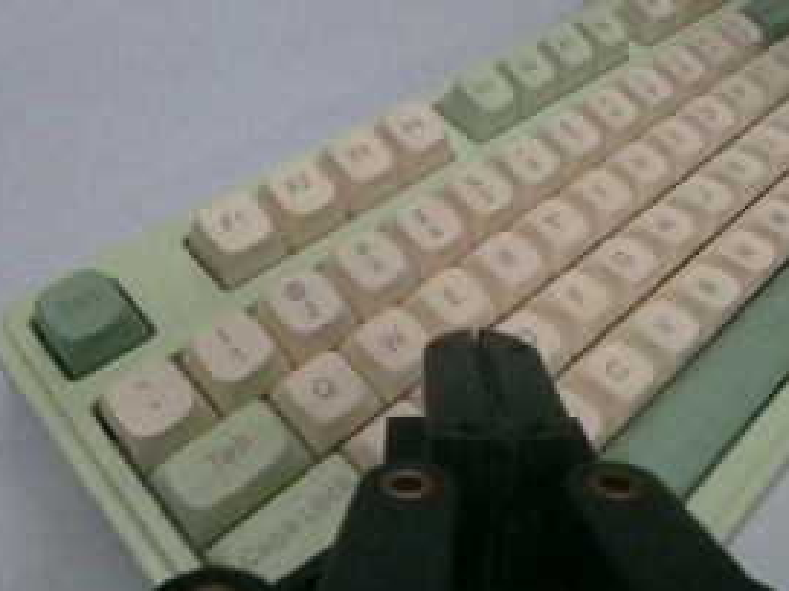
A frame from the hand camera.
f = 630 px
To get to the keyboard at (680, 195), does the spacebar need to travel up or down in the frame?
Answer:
up
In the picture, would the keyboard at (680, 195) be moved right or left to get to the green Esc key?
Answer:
left
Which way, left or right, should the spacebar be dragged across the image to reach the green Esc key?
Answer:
left
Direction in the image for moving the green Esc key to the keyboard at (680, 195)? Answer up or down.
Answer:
up
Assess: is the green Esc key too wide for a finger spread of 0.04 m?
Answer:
no
